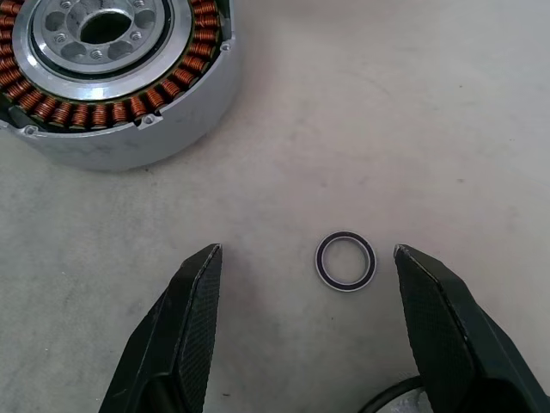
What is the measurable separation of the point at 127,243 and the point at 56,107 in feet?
0.159

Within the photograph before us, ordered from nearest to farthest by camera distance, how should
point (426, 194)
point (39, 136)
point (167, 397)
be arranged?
point (167, 397) < point (39, 136) < point (426, 194)

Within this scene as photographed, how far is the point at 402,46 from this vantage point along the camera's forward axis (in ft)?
0.462

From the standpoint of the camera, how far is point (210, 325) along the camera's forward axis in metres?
0.088

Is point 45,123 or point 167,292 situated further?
point 45,123

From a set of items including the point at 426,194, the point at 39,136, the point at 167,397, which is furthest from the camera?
the point at 426,194

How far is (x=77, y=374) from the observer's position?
101 millimetres

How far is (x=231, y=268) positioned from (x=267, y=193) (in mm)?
29

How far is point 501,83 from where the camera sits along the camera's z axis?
0.137 m

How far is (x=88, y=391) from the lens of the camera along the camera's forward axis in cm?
10.0

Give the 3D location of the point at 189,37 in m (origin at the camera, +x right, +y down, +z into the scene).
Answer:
(-0.028, -0.057, 0.114)

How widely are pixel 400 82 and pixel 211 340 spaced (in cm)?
11.8

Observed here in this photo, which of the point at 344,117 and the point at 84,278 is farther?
the point at 344,117

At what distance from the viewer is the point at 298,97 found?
0.132 metres

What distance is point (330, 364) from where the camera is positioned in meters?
0.103

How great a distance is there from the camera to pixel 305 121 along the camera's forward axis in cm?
12.9

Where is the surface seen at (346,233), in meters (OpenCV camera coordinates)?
(0.026, 0.009, 0.115)

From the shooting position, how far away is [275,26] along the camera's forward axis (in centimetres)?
14.1

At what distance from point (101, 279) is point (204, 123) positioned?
2.41 inches

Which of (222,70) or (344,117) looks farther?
(344,117)

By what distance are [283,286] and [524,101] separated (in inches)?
4.79

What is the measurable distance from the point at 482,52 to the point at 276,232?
0.117 m

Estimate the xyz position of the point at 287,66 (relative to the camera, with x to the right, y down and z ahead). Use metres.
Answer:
(0.007, -0.056, 0.136)
